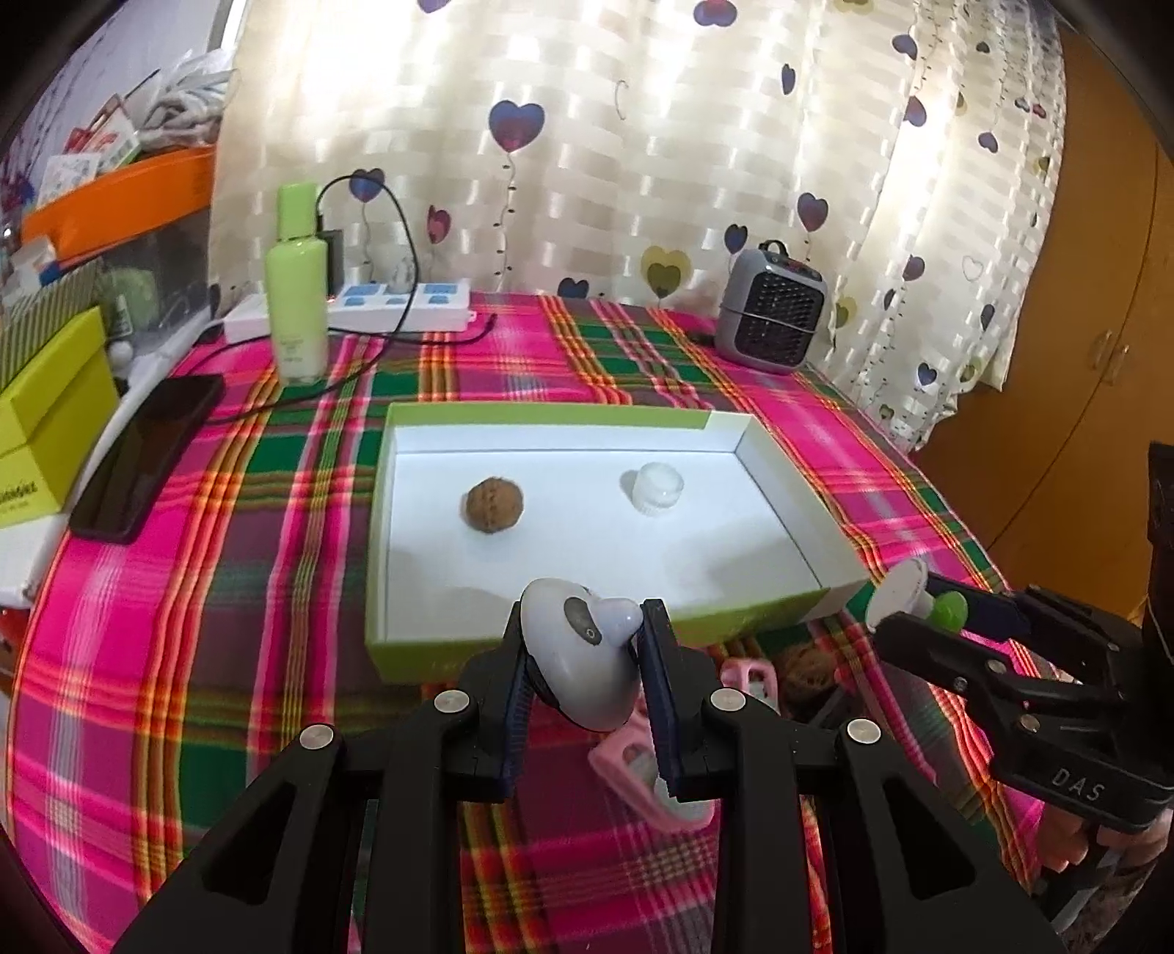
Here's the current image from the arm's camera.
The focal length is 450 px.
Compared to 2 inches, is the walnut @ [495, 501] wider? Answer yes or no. No
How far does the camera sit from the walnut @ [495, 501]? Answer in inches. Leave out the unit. 8.3
